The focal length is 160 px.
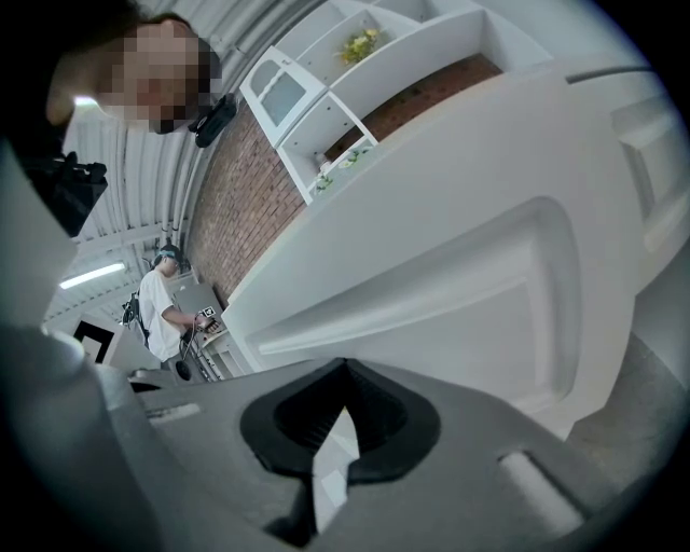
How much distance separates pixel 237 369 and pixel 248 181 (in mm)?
1331

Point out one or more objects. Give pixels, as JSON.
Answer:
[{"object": "panel", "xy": [454, 302]}, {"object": "person", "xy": [166, 306]}]

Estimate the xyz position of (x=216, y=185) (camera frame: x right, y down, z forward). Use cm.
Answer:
(-133.5, -93.8, 129.5)

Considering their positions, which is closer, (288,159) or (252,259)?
(288,159)

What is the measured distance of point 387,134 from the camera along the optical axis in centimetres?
58.5

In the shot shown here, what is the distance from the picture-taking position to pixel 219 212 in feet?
4.49

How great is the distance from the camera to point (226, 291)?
172.2 centimetres

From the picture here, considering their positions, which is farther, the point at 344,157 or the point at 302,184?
the point at 302,184

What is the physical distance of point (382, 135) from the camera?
595 mm

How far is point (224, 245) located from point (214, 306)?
2.903 ft

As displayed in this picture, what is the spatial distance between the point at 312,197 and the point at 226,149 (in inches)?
58.56

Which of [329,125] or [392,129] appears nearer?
[329,125]

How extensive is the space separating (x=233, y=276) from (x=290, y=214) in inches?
42.86

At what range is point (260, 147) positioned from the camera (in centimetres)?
92.1

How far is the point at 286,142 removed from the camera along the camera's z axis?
495mm

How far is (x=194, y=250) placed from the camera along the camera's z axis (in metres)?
2.02

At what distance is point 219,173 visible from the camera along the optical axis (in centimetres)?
122.3

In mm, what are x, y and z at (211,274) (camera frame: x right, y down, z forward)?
(-1798, -28, 1838)
